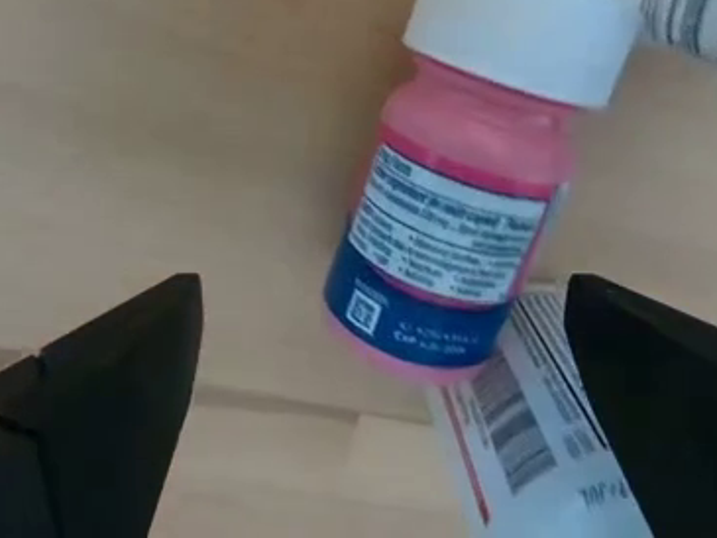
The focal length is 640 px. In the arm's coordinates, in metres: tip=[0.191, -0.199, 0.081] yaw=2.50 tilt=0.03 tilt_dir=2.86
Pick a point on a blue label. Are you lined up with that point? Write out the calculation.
Blue label: pixel (442, 338)
Going straight down, the gripper lands at: (386, 269)
Error right in the picture ≈ 0.011 m
Error up in the picture ≈ -0.013 m
Picture right, in the arm's axes = (cos(yaw), sin(yaw)) = (cos(2.50), sin(2.50)) = (-0.801, 0.598)
Picture up, in the arm's axes = (-sin(yaw), cos(yaw)) = (-0.598, -0.801)
Move = error right · picture right + error up · picture up = 0.011 · (-0.801, 0.598) + (-0.013) · (-0.598, -0.801) = (-0.001, 0.017) m
Goal = tip + move = (0.191, -0.199) + (-0.001, 0.017) = (0.190, -0.182) m
Distance to move = √((-0.001)² + 0.017²) = 0.017 m
Lined up (within 0.02 m)? 0.017 < 0.02, so yes
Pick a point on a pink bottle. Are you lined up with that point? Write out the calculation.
Pink bottle: pixel (521, 38)
Going straight down, the gripper lands at: (386, 269)
Error right in the picture ≈ 0.020 m
Error up in the picture ≈ 0.043 m
Picture right, in the arm's axes = (cos(yaw), sin(yaw)) = (cos(2.50), sin(2.50)) = (-0.801, 0.598)
Picture up, in the arm's axes = (-sin(yaw), cos(yaw)) = (-0.598, -0.801)
Move = error right · picture right + error up · picture up = 0.020 · (-0.801, 0.598) + 0.043 · (-0.598, -0.801) = (-0.042, -0.022) m
Goal = tip + move = (0.191, -0.199) + (-0.042, -0.022) = (0.149, -0.221) m
Distance to move = √((-0.042)² + (-0.022)²) = 0.047 m
Lined up (within 0.02 m)? 0.047 ≥ 0.02, so no
